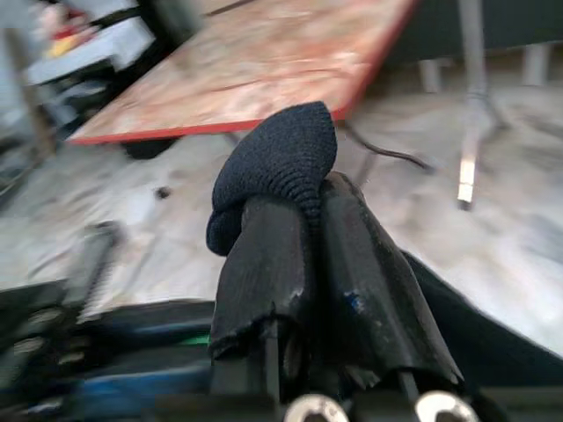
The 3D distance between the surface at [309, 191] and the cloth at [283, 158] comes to 0.4 in.
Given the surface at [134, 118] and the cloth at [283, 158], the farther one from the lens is the surface at [134, 118].
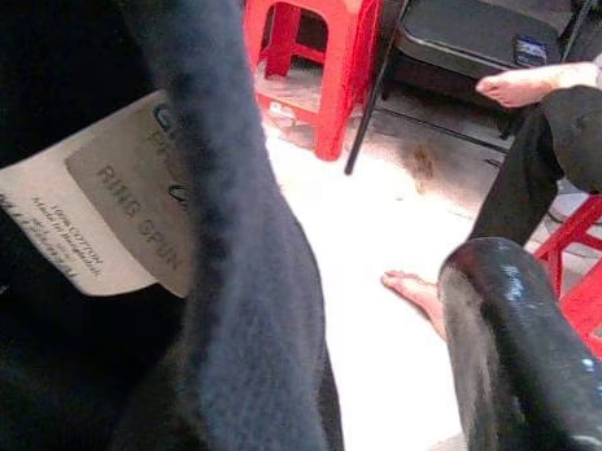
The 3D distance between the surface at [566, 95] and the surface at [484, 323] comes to 36.4 in.
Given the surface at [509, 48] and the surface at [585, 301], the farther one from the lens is the surface at [509, 48].
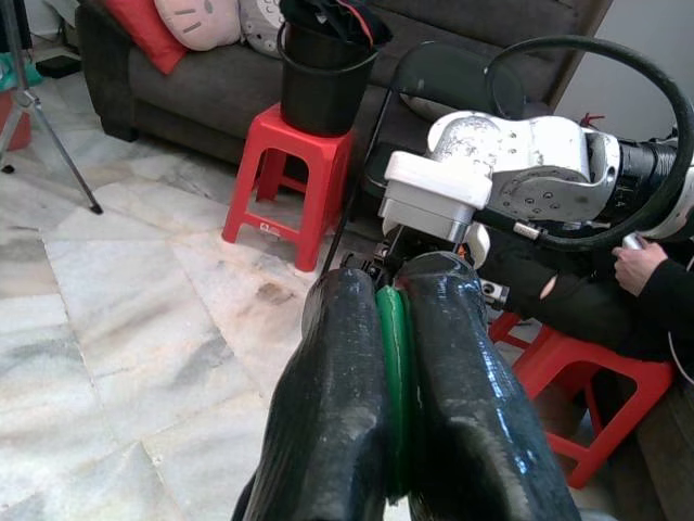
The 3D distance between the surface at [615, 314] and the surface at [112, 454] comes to 40.9 in.
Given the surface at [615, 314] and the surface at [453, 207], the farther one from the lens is the surface at [615, 314].
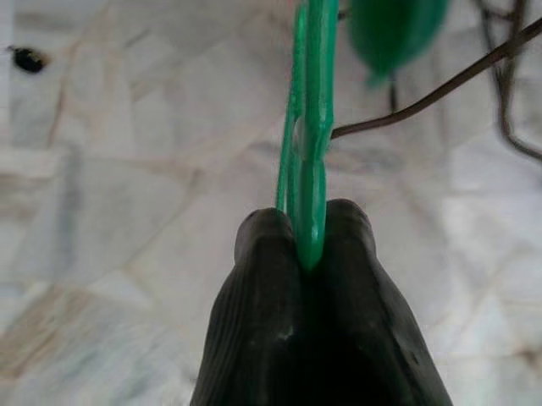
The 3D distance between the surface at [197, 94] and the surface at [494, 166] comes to 30.3 in.
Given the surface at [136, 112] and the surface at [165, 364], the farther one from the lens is the surface at [136, 112].
